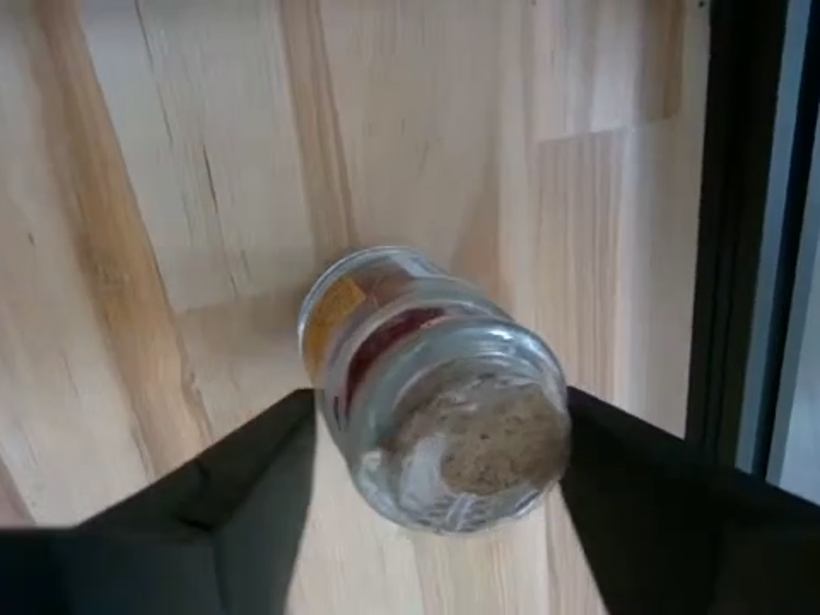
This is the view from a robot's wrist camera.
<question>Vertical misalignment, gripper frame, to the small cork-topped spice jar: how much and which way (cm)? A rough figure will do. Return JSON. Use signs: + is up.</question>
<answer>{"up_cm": 2}</answer>
